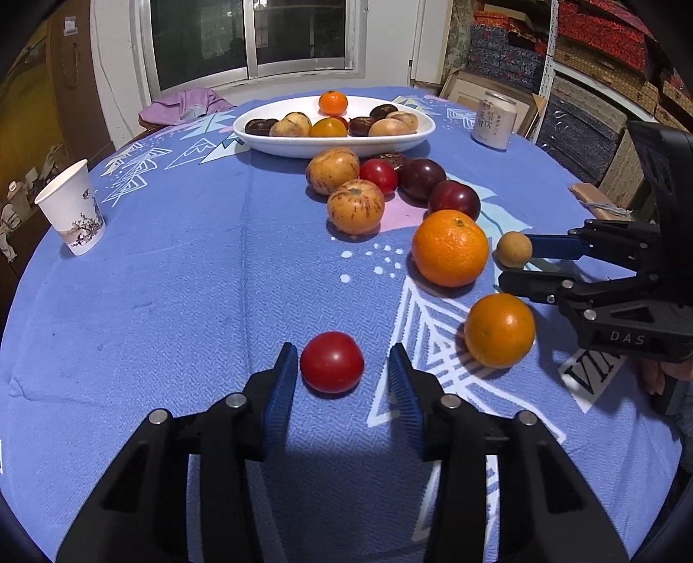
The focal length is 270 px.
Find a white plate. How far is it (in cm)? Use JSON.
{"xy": [297, 147], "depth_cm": 22.0}
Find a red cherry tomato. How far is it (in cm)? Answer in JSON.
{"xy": [330, 362], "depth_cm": 10.5}
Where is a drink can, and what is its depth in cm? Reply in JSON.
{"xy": [497, 114], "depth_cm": 28.9}
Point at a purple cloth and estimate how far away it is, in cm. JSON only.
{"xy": [184, 106], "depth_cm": 73.4}
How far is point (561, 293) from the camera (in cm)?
10.7
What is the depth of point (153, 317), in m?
0.137
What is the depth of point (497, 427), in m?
0.062
